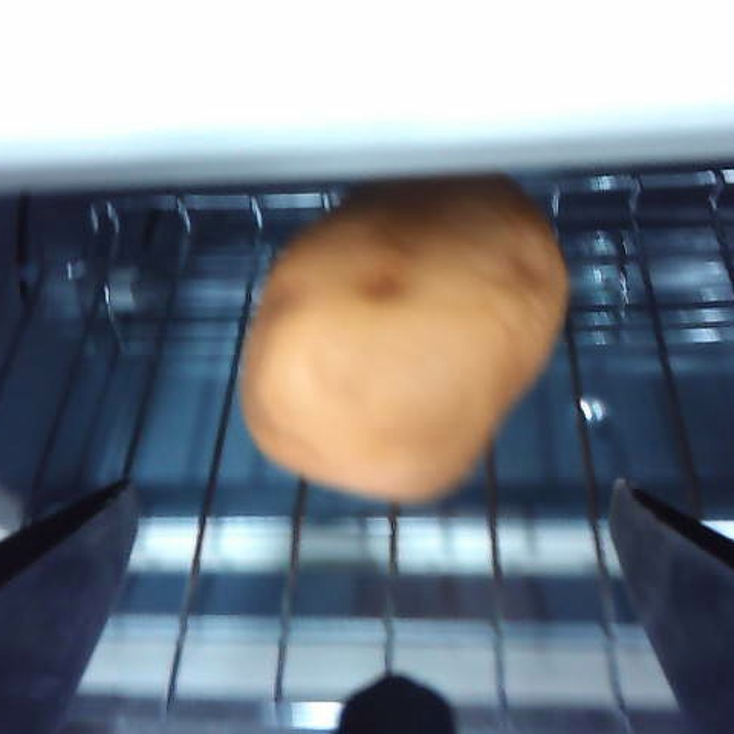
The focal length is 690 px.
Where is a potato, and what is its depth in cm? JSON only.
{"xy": [410, 317], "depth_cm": 12.8}
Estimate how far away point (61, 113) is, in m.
0.087
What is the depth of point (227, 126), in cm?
8.8
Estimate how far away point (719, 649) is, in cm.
7.5
